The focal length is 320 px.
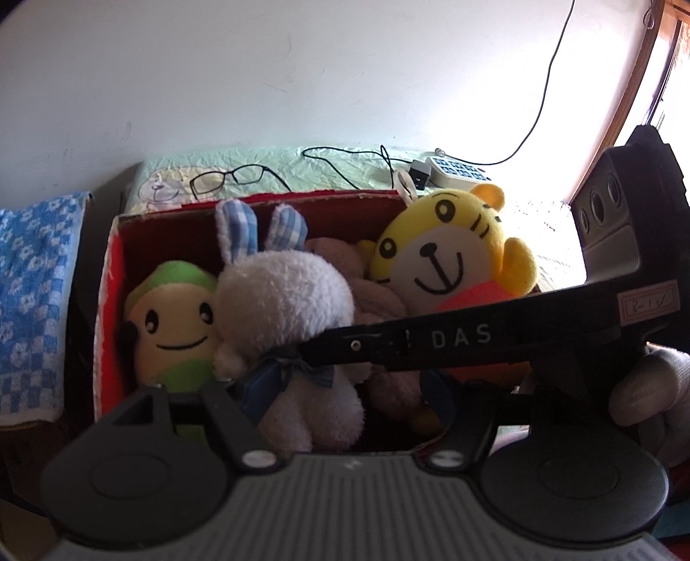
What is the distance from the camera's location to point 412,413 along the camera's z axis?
0.187 m

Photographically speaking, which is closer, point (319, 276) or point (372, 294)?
point (319, 276)

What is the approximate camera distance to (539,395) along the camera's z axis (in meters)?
0.087

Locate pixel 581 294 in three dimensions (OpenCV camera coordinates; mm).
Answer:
(67, 2, 78)

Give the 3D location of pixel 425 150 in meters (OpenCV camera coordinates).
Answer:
(0.182, -0.359, 0.775)

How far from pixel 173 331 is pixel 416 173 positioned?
0.536 m

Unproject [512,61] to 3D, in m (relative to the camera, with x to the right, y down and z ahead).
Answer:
(0.424, -0.614, 0.638)

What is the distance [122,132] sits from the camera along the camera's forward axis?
16.62 inches

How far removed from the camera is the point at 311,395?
153 millimetres

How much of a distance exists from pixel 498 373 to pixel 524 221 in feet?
1.847

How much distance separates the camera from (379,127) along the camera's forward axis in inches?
26.46

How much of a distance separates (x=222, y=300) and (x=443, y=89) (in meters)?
0.752

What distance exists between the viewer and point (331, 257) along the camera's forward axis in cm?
23.6

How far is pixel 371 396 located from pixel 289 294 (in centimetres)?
8.9

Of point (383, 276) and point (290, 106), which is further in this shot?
point (290, 106)

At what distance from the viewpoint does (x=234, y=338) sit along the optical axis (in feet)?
0.475

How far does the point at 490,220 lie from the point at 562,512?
21.2 centimetres

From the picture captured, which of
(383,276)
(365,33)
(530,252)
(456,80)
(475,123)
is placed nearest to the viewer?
(530,252)

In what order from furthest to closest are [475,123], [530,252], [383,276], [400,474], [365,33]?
[475,123]
[365,33]
[383,276]
[530,252]
[400,474]

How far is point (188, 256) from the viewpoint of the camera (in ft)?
0.673

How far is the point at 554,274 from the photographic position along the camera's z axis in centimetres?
50.8

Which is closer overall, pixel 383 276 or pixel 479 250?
pixel 479 250

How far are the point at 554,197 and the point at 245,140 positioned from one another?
128.5 cm
